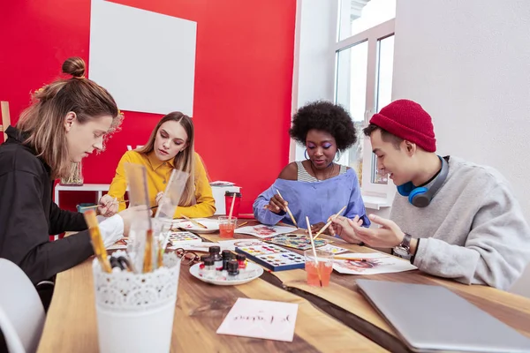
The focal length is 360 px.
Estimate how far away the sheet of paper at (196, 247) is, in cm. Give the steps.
Edges: (172, 246), (220, 245)
Real size ~ 17.4 cm
Size in the image = sqrt((220 - 172)**2 + (246 - 245)**2) = 48 px
Distance from the camera = focal length * real size / size in the image = 360 * 17.4 / 48 = 130.5 cm
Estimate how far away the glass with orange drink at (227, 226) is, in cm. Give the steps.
Edges: (227, 216), (227, 238)
Real size ~ 9.3 cm
Size in the image = 238 - 216 = 22 px
Distance from the camera = focal length * real size / size in the image = 360 * 9.3 / 22 = 152.2 cm
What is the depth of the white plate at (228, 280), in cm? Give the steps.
Edges: (189, 272), (264, 270)
Real size ~ 20.0 cm
Size in the image = sqrt((264 - 189)**2 + (272 - 270)**2) = 75 px
Distance from the camera = focal length * real size / size in the image = 360 * 20.0 / 75 = 96.0 cm
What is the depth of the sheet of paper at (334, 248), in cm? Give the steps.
Edges: (317, 248), (348, 250)
Real size ~ 12.0 cm
Size in the image = sqrt((348 - 317)**2 + (250 - 248)**2) = 31 px
Distance from the camera = focal length * real size / size in the image = 360 * 12.0 / 31 = 139.4 cm
